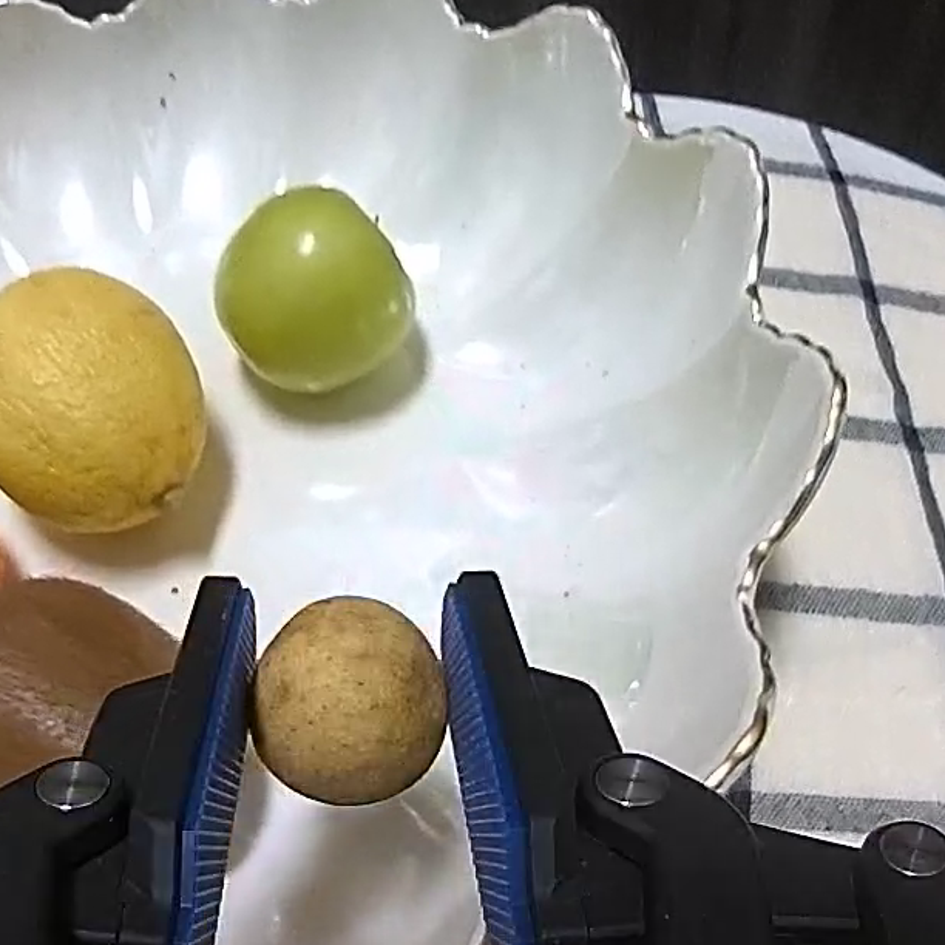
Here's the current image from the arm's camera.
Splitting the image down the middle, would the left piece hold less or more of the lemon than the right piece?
more

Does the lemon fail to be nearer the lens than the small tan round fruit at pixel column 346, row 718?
yes

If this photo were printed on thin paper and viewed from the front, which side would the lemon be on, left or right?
left

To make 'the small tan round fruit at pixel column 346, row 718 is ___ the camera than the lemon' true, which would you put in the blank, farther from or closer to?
closer to

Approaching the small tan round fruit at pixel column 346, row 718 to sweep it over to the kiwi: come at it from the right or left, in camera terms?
right

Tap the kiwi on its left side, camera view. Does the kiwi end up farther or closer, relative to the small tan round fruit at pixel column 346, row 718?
closer

